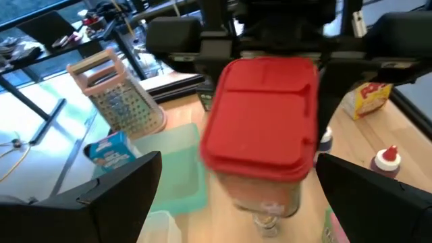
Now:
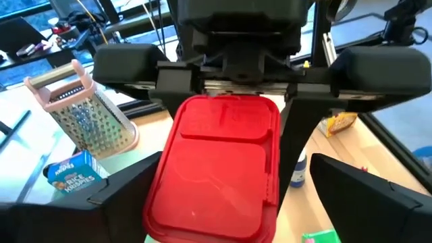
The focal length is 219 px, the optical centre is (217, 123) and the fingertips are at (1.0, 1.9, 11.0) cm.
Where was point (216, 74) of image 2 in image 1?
[255, 43]
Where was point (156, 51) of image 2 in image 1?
[198, 25]
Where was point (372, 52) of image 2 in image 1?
[408, 15]
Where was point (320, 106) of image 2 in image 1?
[353, 69]
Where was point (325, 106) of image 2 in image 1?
[358, 69]
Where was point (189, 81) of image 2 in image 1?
[229, 49]
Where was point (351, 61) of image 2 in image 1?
[388, 25]
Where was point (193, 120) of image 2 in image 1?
[238, 78]
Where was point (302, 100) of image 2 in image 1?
[337, 64]
